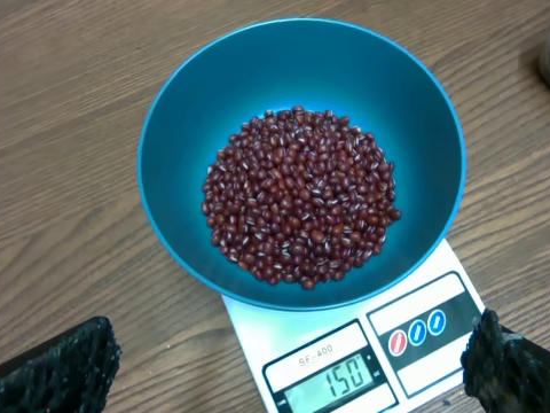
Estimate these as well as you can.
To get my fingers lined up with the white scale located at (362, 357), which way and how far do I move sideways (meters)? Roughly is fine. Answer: right: 0.04 m
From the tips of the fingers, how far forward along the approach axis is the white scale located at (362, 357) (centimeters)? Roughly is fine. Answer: 10 cm
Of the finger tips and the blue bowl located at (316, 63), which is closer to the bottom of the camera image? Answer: the finger tips
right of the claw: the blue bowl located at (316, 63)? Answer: yes
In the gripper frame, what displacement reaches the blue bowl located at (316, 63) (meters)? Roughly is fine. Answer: right: 0.01 m, then up: 0.05 m, then forward: 0.19 m
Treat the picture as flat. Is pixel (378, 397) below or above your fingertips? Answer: below
